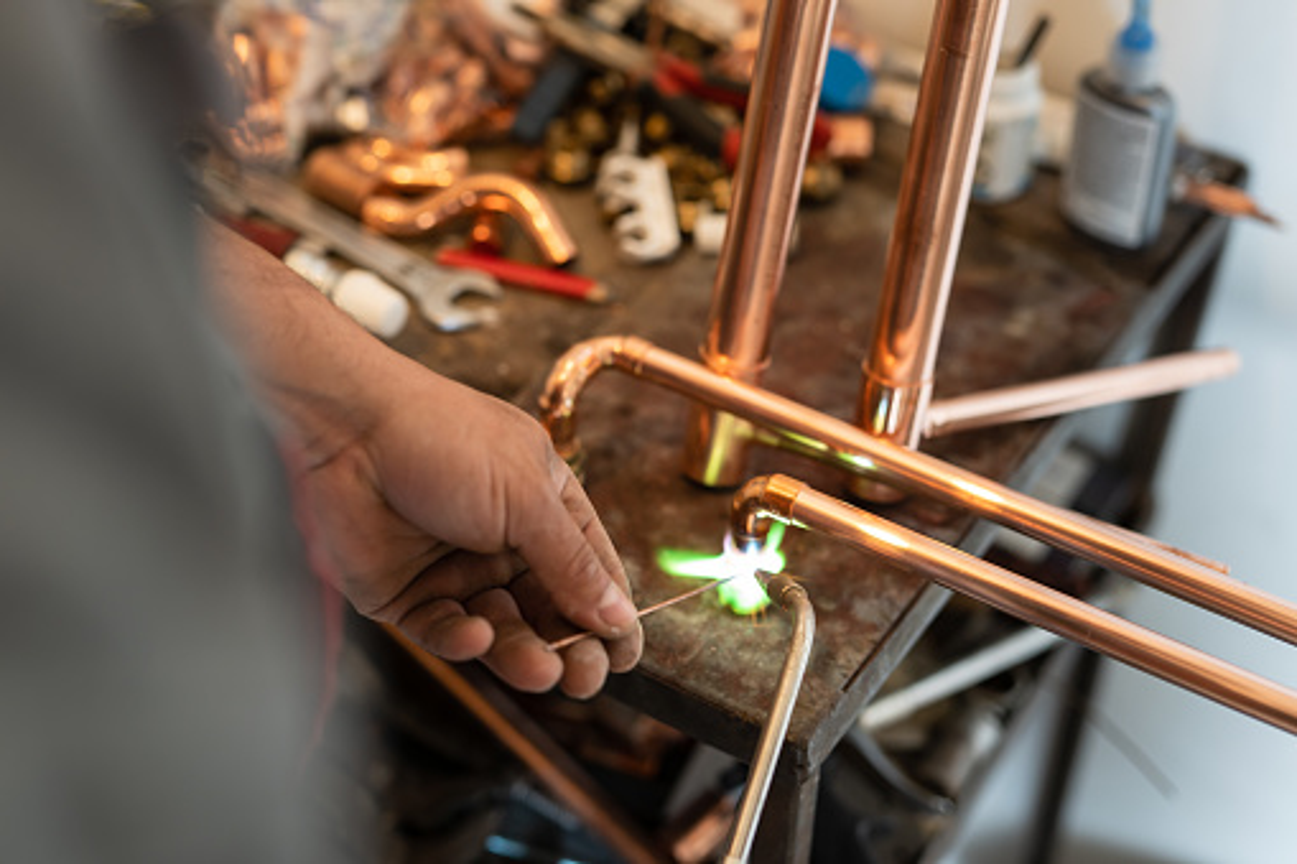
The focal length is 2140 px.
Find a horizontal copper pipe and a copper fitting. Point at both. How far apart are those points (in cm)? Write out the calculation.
Horizontal copper pipe: pixel (1079, 391), depth ~ 108.7 cm
Copper fitting: pixel (472, 205), depth ~ 121.9 cm
Offset across the image ~ 33.6 cm
Depth offset = 121.9 - 108.7 = 13.2 cm
Total distance = sqrt(offset across the image**2 + depth offset**2) = sqrt(33.6**2 + 13.2**2) = 36.1 cm
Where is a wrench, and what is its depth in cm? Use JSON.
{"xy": [365, 251], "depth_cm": 118.4}
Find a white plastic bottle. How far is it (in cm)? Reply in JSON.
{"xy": [1007, 136], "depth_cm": 124.9}
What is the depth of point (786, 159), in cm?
96.5
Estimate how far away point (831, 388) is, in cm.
112.7
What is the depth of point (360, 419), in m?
0.909
